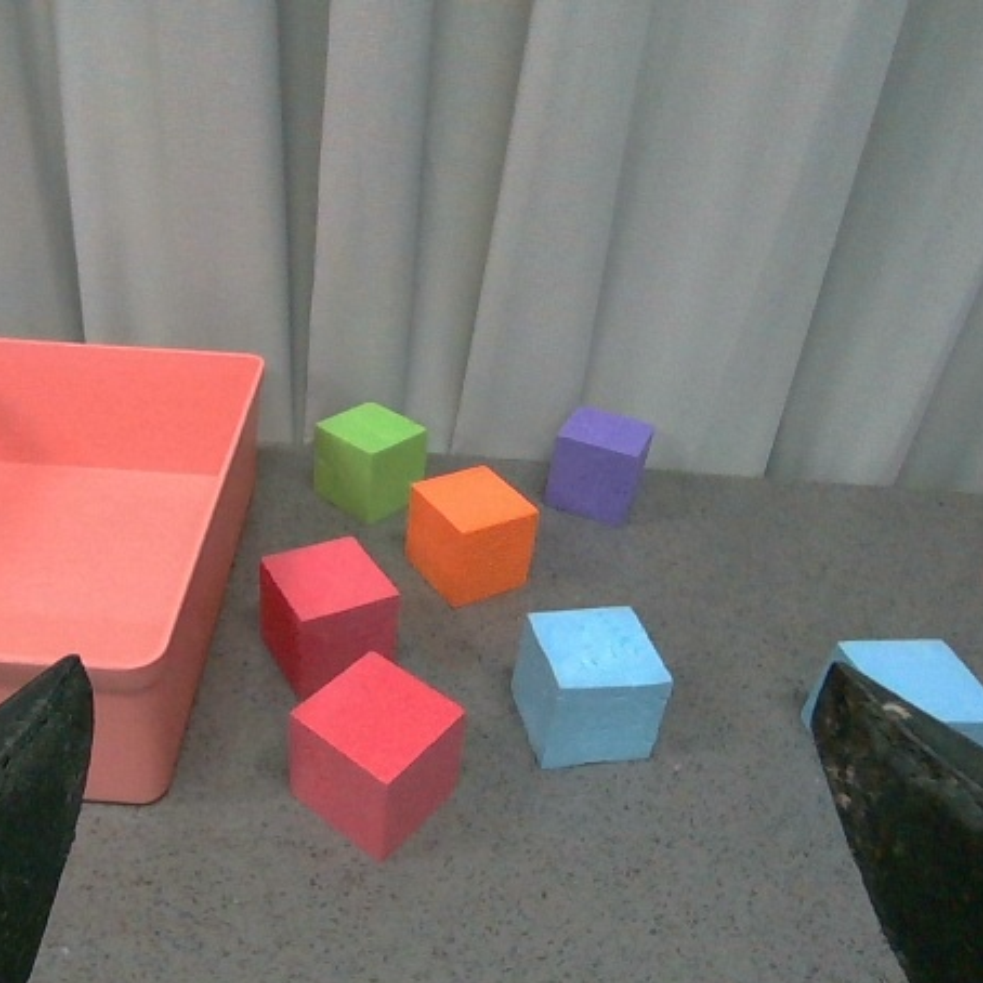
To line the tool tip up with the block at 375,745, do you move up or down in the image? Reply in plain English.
Seen from the hand camera, aiming at the block at 375,745 calls for a shift down.
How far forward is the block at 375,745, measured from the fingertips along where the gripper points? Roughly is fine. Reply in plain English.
For the fingertips to be even with the block at 375,745, the arm must advance 21cm.
